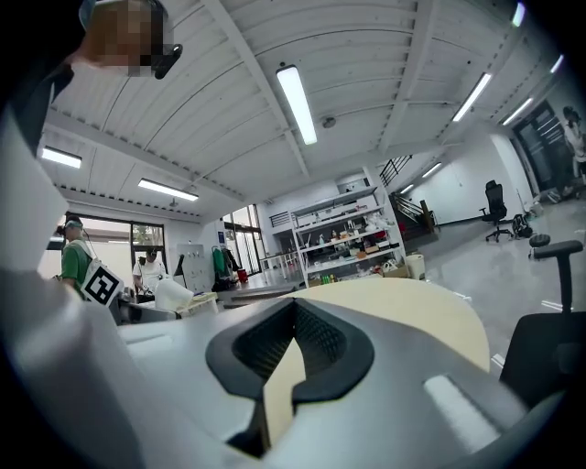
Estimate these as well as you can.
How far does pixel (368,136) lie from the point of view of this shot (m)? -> 2.30 m
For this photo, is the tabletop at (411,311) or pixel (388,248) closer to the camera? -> The tabletop at (411,311)
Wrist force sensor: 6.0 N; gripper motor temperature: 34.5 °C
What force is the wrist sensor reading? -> The wrist force sensor reads 6.0 N.
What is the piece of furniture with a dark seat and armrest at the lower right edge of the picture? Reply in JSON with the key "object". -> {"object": "chair"}
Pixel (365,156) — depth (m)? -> 2.82 m
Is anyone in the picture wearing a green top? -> Yes, a person on the left side is wearing a green top.
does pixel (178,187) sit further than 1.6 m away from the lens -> Yes
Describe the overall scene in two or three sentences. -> This is a wide, fisheye view of a bright indoor workspace with a white ceiling and long light fixtures. Shelves full of assorted items stand in the middle background, with a pale rounded tabletop in front of them. A few people are on the left side, and dark office chairs are on the right.
